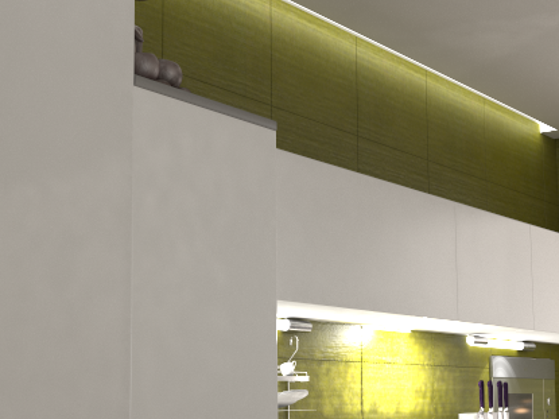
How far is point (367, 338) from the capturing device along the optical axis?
431 centimetres

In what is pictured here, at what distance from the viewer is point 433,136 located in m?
4.87

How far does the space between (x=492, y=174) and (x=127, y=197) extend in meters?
2.87

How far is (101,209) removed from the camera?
8.70 ft

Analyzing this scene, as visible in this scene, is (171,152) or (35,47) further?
(171,152)

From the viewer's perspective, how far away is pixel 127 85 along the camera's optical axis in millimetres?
2759

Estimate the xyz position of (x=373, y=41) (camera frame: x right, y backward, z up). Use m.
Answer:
(0.35, -4.39, 0.62)

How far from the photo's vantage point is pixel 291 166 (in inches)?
137

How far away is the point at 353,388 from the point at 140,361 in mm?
1635

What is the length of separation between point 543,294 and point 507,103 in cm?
93

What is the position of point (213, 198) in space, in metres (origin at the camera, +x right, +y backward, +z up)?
(-0.16, -2.96, 0.03)

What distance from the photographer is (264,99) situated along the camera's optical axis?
3.97 m

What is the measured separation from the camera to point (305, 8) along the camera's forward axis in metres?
4.19

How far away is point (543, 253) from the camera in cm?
484

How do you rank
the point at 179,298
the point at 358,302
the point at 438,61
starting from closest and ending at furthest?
1. the point at 179,298
2. the point at 358,302
3. the point at 438,61

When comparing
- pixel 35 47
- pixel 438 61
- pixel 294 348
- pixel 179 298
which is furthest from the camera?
pixel 438 61

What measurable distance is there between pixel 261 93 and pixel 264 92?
2 cm

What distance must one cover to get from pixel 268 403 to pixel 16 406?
81cm

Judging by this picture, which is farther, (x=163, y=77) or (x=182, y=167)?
(x=163, y=77)

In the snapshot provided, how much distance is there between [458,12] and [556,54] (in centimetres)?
64

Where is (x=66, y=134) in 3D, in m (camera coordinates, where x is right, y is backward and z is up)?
(-0.44, -2.60, 0.16)

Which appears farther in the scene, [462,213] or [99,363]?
[462,213]

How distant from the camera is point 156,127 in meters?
2.83
